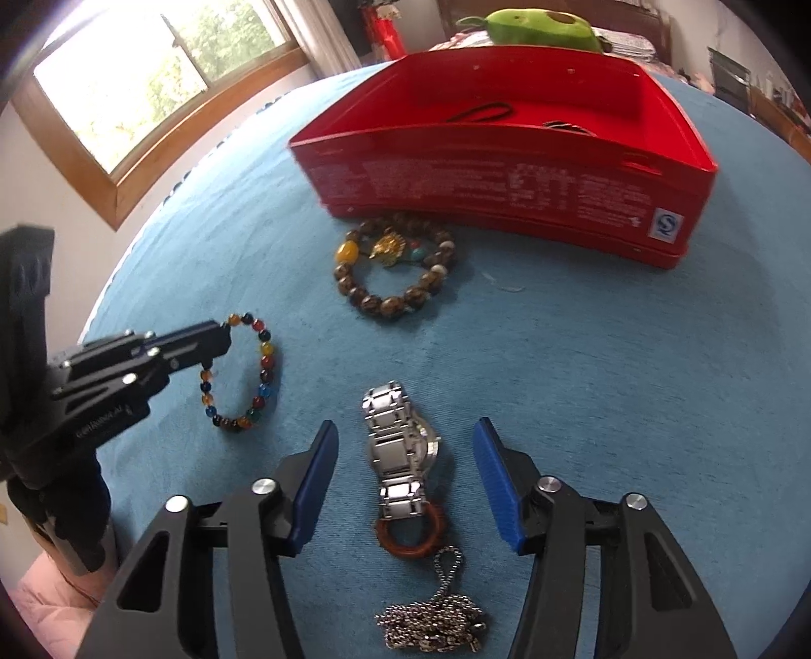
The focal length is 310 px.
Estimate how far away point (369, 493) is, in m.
0.13
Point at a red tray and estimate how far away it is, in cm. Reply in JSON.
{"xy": [626, 186], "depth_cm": 10.0}
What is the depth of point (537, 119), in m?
0.22
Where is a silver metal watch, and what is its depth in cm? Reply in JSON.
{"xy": [404, 444], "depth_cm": 11.8}
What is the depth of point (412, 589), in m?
0.10
